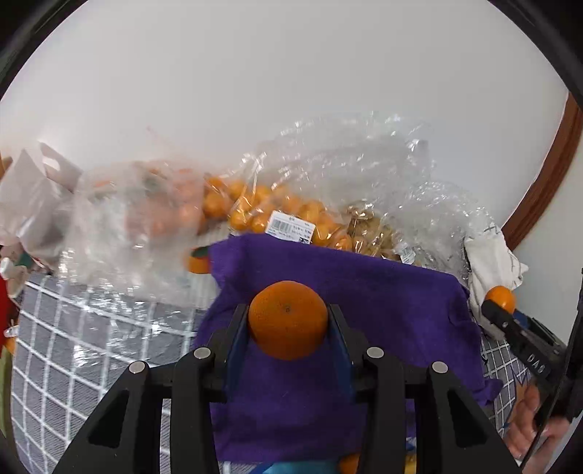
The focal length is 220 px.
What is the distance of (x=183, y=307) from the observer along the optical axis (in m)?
0.202

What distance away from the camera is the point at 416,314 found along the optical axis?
259 mm

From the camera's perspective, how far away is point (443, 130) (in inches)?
10.51

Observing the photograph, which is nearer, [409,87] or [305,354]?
[305,354]

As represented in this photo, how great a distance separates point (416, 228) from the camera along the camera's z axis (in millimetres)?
309

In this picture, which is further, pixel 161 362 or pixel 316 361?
pixel 316 361

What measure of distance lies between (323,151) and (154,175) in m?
0.213

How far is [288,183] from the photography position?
0.928 feet

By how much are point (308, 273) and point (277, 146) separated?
161mm

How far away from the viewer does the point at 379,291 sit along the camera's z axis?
269 mm

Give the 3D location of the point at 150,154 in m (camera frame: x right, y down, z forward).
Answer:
(-0.223, -0.160, 0.288)

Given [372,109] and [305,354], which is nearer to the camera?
[305,354]

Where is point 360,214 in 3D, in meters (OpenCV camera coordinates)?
(0.106, -0.056, 0.313)

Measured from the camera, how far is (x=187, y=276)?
22.7cm

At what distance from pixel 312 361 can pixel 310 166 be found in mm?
233

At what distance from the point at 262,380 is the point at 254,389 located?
1.2 cm

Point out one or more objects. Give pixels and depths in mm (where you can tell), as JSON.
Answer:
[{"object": "purple towel", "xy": [383, 310], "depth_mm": 254}, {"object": "loose orange", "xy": [348, 464]}]

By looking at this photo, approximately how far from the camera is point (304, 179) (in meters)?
0.286
